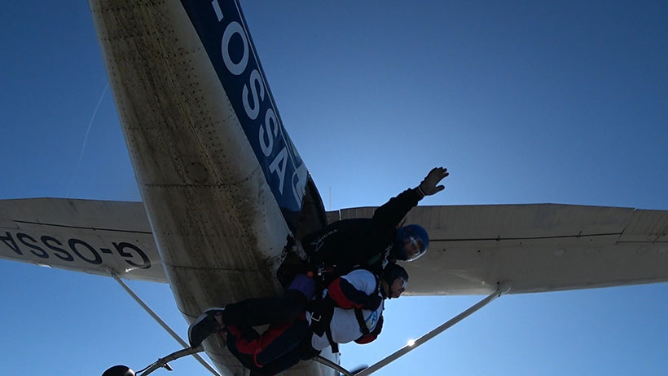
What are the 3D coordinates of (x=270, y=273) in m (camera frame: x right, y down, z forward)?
(-0.56, 0.75, 4.34)

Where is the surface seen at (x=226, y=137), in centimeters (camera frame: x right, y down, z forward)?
(-77, -36, 358)

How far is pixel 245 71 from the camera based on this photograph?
154 inches

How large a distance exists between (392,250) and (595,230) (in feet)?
10.2

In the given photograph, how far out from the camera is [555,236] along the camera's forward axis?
6238 millimetres

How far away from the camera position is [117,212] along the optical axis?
661cm

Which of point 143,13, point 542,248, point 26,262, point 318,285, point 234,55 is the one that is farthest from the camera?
point 26,262

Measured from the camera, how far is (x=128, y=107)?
3443 millimetres

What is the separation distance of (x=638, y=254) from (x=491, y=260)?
1.82m

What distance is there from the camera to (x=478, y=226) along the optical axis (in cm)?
626

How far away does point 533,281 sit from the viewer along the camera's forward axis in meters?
6.83

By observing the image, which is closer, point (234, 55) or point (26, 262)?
point (234, 55)

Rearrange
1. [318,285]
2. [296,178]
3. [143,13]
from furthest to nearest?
[296,178] → [318,285] → [143,13]

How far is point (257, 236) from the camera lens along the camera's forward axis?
4.11m

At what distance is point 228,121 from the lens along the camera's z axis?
3.57 m

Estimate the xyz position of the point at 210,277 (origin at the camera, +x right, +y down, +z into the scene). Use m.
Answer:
(-1.10, 0.80, 4.42)

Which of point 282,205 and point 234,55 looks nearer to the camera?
point 234,55

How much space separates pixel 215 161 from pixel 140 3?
1.16m

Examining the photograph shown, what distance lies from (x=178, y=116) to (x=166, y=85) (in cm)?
23

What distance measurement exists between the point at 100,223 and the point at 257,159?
3.77 metres

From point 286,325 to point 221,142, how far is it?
1631 millimetres

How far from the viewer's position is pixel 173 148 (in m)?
3.55

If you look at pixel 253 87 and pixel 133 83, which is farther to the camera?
pixel 253 87
